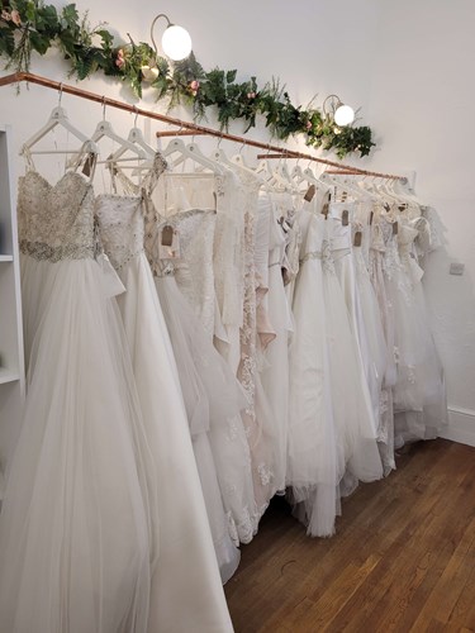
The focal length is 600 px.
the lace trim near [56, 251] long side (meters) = 0.35
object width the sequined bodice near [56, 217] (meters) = 0.36
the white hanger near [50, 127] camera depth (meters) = 2.91
